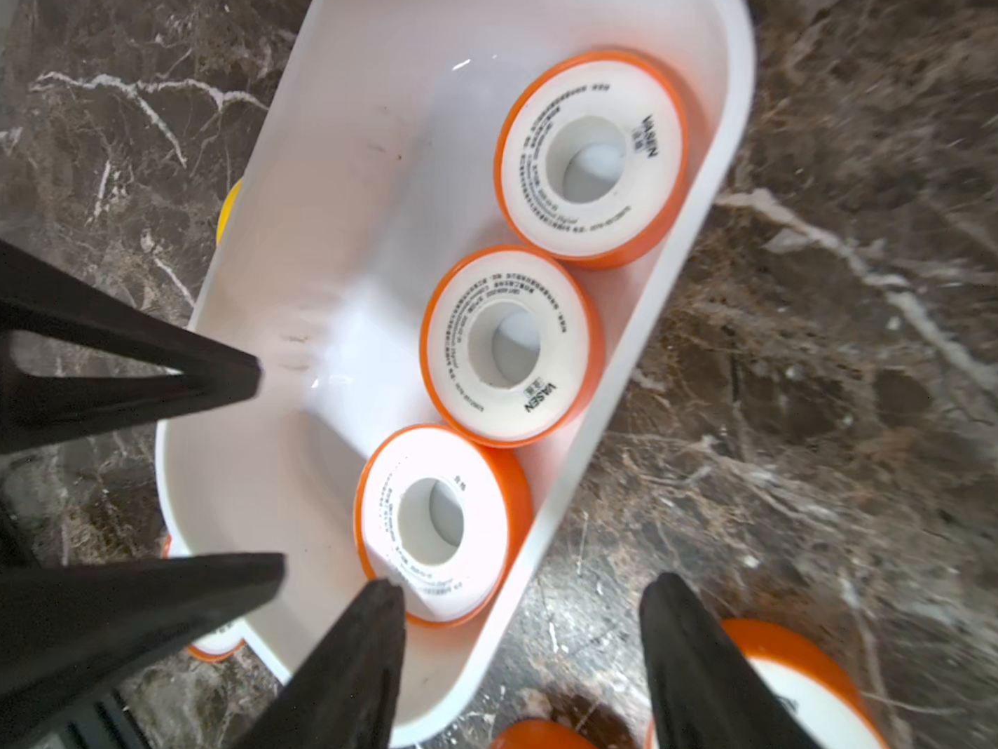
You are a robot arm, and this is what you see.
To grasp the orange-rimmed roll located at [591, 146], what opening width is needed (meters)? 0.071 meters.
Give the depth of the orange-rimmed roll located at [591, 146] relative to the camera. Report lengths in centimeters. 18.9 centimeters.
